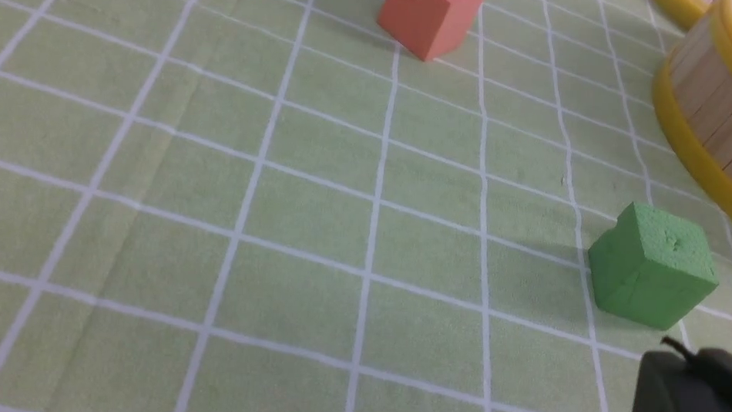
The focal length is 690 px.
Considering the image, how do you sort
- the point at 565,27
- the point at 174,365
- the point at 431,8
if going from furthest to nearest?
the point at 565,27, the point at 431,8, the point at 174,365

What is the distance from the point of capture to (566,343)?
0.260 meters

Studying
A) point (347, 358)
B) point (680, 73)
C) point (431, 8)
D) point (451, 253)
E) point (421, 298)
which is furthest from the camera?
point (680, 73)

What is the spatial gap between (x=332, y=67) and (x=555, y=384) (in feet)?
0.567

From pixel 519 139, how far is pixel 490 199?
2.12 inches

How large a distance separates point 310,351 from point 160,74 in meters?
0.130

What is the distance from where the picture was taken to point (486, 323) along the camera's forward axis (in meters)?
0.254

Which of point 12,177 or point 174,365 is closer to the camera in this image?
point 174,365

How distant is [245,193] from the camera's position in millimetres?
255

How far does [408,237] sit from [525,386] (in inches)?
2.80

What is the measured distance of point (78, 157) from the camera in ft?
0.787

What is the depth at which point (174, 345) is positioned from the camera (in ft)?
0.675

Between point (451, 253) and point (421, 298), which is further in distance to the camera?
point (451, 253)

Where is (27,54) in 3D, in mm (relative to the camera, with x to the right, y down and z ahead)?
(-121, -54, 263)

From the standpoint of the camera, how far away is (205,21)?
31.3 centimetres

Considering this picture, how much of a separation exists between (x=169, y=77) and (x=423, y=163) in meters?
0.109

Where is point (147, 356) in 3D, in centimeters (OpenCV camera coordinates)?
(-6.1, 4.2, 20.1)

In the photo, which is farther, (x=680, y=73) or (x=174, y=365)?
(x=680, y=73)

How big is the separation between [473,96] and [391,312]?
0.497ft

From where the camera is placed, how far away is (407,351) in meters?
0.233

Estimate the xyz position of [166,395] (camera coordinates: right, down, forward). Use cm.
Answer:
(-5.5, 5.2, 19.5)

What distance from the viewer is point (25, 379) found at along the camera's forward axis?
7.30 inches

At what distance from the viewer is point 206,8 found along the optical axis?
0.319m
